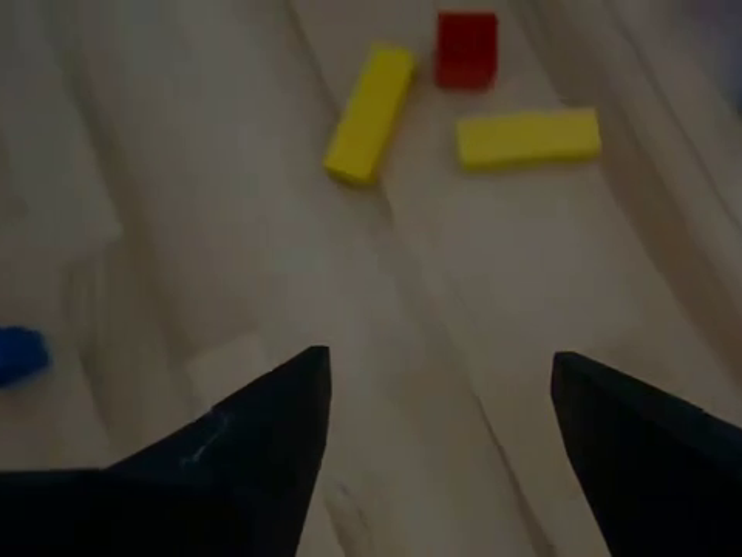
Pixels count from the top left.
Along the camera's viewing axis, the small red cube @ (466,48) is 25.8 centimetres out.
For alignment with the small red cube @ (466,48), the direction of travel is right.
In the gripper's frame, the small red cube @ (466,48) sits relative to its pointing line, up or down, at 7.7 centimetres up.
